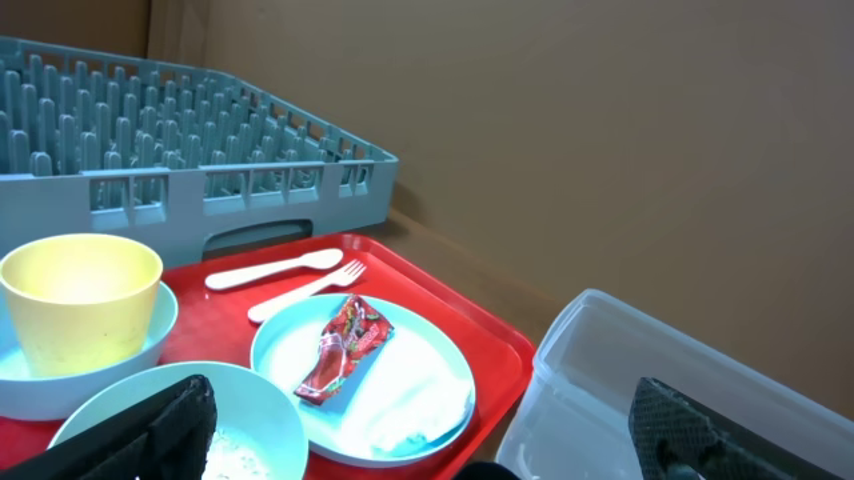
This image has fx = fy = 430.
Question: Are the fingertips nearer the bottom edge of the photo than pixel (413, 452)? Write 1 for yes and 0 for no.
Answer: 0

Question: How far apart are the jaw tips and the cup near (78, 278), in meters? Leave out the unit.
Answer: 0.281

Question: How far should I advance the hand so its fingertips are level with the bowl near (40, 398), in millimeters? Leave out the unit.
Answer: 102

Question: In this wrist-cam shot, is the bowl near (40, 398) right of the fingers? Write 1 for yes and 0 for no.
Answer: 0

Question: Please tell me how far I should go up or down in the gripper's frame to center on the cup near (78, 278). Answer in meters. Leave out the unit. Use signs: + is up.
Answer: -0.064

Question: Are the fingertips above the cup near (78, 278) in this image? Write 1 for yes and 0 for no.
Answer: 0

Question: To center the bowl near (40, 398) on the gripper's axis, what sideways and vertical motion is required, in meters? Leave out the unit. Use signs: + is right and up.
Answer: -0.207, -0.103

